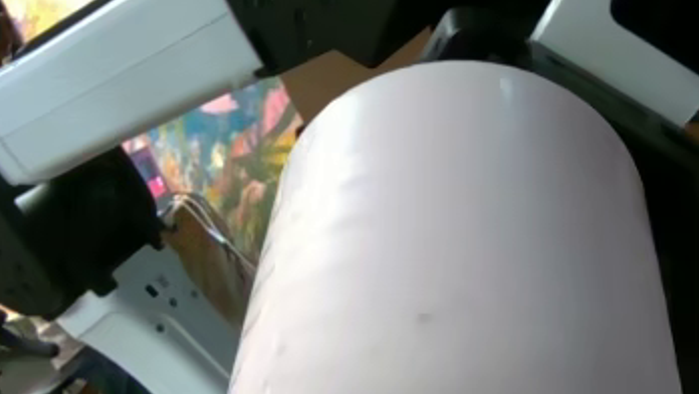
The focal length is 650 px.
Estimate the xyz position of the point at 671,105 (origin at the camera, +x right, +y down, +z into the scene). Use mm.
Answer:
(82, -23, 157)

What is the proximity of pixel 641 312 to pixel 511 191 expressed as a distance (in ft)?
0.08

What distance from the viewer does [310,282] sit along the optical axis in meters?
0.08

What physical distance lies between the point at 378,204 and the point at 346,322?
0.02m

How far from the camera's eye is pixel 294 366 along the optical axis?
0.249 ft

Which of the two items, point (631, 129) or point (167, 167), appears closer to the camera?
point (631, 129)

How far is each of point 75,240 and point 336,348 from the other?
346mm

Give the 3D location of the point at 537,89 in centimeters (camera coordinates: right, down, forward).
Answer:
(3.0, -1.7, 10.2)

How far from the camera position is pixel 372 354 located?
0.231 feet

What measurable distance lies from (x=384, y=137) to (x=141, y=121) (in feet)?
0.80

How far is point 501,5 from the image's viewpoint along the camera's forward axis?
0.23m

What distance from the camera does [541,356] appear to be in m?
0.07

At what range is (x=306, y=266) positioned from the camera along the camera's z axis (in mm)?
87

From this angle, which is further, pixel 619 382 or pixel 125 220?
pixel 125 220

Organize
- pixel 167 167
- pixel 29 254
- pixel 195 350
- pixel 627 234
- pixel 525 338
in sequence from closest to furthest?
1. pixel 525 338
2. pixel 627 234
3. pixel 29 254
4. pixel 195 350
5. pixel 167 167

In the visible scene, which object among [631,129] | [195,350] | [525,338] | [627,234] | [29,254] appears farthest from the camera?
[195,350]

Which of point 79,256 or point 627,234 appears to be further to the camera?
point 79,256

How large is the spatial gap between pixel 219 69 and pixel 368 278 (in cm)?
22.0

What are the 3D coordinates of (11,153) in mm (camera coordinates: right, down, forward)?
(-172, -22, 359)

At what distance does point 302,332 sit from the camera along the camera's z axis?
0.08m

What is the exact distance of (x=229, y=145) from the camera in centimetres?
271.5

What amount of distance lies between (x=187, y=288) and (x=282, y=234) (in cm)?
34.1

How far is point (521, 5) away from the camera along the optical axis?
22.6 cm
